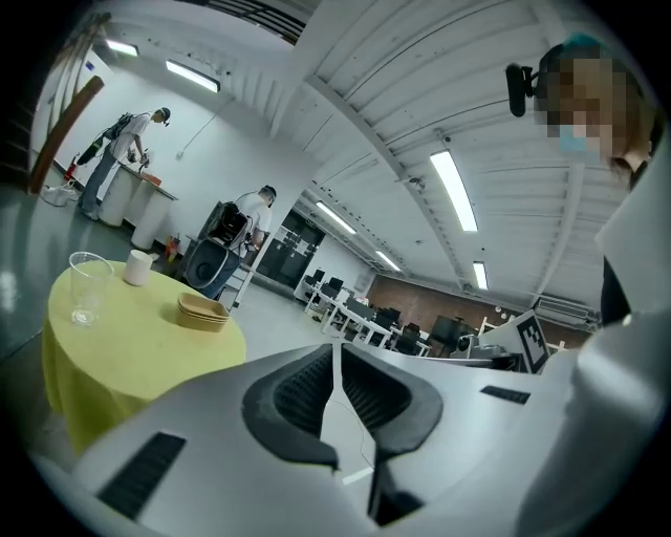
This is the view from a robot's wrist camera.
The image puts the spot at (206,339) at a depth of 0.34 meters.
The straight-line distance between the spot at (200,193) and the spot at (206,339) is 2.28 meters.
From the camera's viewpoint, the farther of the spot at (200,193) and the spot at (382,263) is the spot at (382,263).
